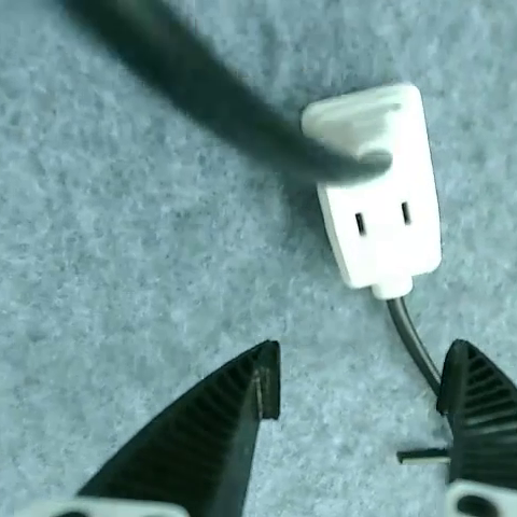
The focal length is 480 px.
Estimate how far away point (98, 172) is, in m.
0.135
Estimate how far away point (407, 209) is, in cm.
12.4
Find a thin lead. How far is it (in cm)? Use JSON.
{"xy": [414, 339], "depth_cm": 15.6}
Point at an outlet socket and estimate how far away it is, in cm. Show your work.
Location: (377, 193)
Endpoints: (357, 92), (404, 295)
Size in the image = √((404 − 357)² + (295 − 92)²) = 208 px
Physical size ≈ 5.7 cm
Depth = focal length × physical size / size in the image = 480 × 5.7 / 208 = 13.2 cm
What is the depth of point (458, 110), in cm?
13.8
